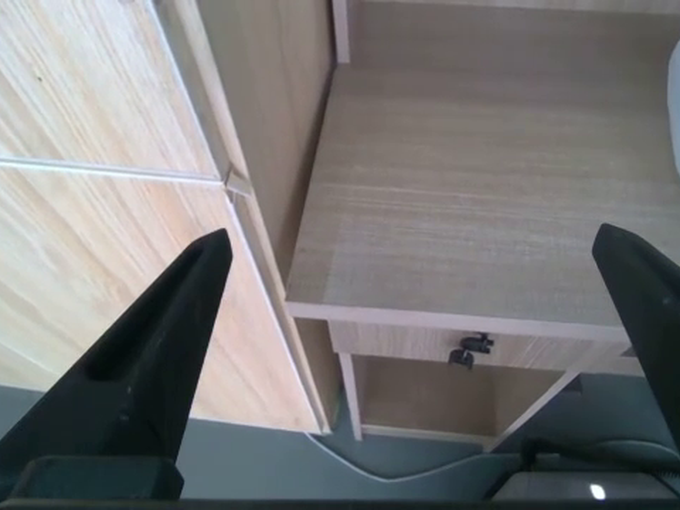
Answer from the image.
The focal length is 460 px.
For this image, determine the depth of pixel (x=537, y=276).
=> Somewhere near 39.9 cm.
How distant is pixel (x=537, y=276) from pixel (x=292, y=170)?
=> 24.8 cm
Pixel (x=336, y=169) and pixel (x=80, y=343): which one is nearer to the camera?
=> It looks like pixel (x=336, y=169) is nearer.
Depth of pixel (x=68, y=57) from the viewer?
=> Around 26.1 cm.
